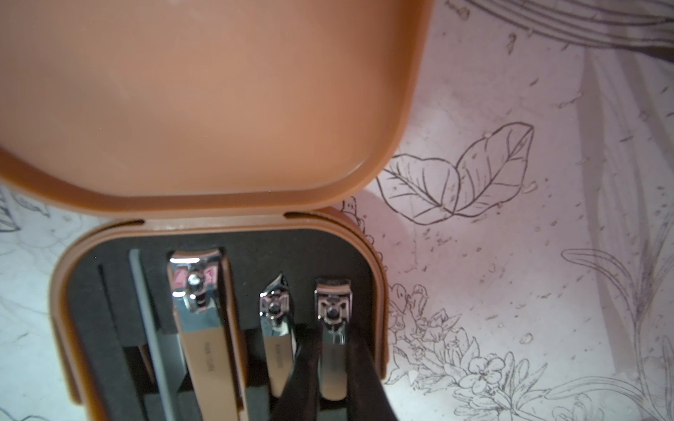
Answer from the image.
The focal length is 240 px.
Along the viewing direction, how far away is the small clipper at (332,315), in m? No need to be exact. 0.09 meters
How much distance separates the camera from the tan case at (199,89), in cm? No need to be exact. 7 centimeters
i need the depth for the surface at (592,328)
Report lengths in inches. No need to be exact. 5 inches
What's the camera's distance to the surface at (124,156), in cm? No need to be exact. 7 centimeters
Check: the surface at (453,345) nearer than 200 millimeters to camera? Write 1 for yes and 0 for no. 1
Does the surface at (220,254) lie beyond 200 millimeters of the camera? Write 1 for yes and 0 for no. 0
